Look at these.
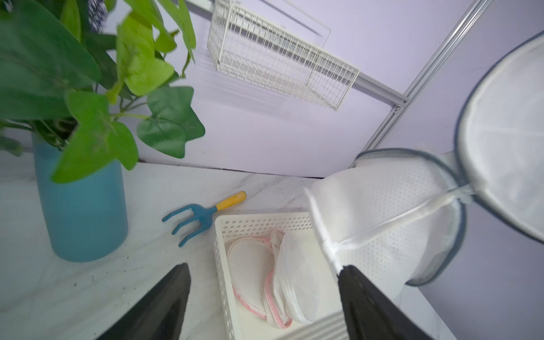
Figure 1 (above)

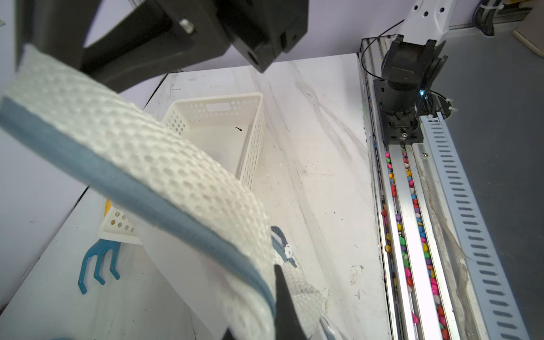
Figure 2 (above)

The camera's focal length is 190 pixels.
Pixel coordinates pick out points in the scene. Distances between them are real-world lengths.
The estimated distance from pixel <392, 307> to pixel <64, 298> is 23.1 inches.
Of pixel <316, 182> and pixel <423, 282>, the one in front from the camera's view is pixel <423, 282>.
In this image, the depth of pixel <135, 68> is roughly 3.5 inches.
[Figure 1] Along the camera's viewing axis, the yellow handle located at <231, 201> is 19.9 inches out.
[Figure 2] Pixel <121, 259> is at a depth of 15.4 inches.
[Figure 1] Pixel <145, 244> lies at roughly 14.5 inches from the camera.
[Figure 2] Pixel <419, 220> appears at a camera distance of 12.7 inches.
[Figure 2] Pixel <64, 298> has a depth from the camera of 14.7 inches.
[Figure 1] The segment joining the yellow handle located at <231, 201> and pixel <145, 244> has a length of 8.0 inches.
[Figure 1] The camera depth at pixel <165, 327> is 3.1 inches.
